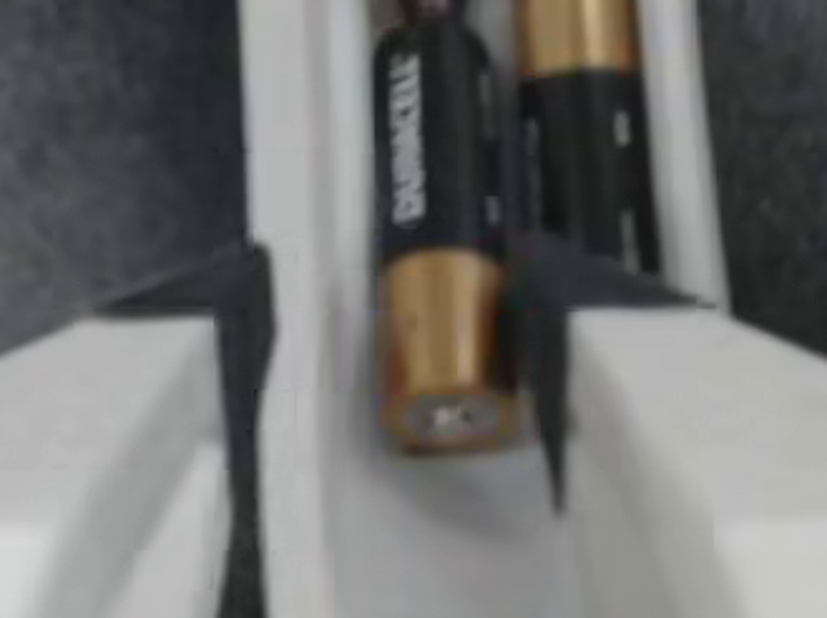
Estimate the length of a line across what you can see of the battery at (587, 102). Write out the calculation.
True size ≈ 1.3 cm
Edge pixels: (518, 109), (641, 97)
Size in pixels = sqrt((641 - 518)^2 + (109 - 97)^2) = 124 px
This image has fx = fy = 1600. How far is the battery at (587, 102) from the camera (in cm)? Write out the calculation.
Distance from the camera = focal length * true size / size in pixels = 1600 * 1.3 / 124 = 16.8 cm
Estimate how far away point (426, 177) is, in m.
0.165
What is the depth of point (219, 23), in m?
0.201
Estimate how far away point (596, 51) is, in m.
0.173
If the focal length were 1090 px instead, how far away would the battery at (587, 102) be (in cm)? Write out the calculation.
Distance from the camera = focal length * true size / size in pixels = 1090 * 1.3 / 124 = 11.4 cm
